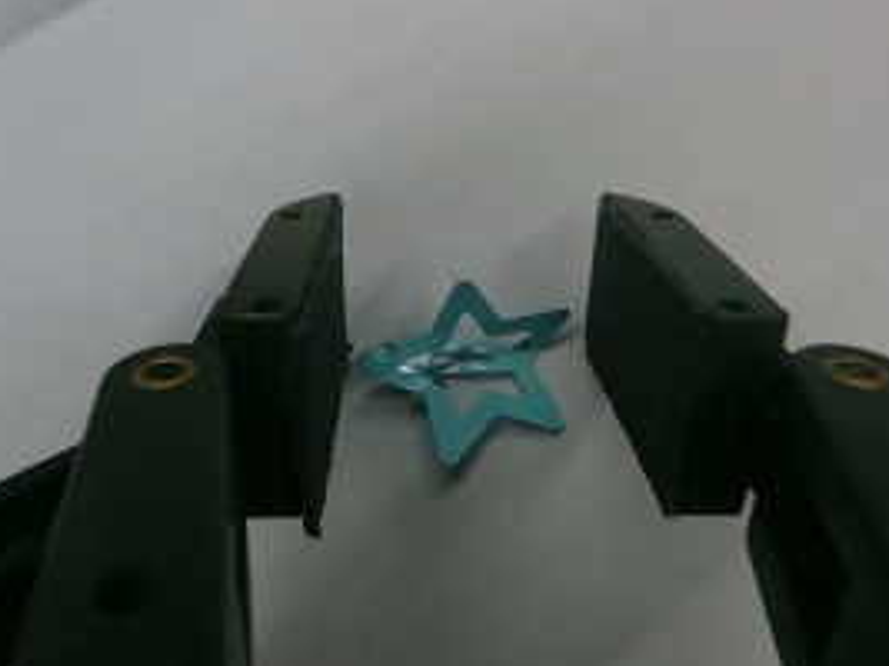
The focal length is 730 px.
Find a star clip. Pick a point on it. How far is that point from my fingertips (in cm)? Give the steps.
Where the fingertips would meet: pixel (451, 255), depth ≈ 10.8 cm
Star clip: pixel (417, 361), depth ≈ 11.0 cm
Forward = object depth - fingertip depth = 11.0 - 10.8 = 0.2 cm
Right of the fingertips ≈ -0.5 cm
Down from the fingertips ≈ 1.6 cm
Straight-line distance = √(forward² + right² + down²) = √(0.2² + (-0.5)² + 1.6²) = 1.7 cm
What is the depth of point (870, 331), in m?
0.110
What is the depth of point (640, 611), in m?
0.099
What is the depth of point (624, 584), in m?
0.100
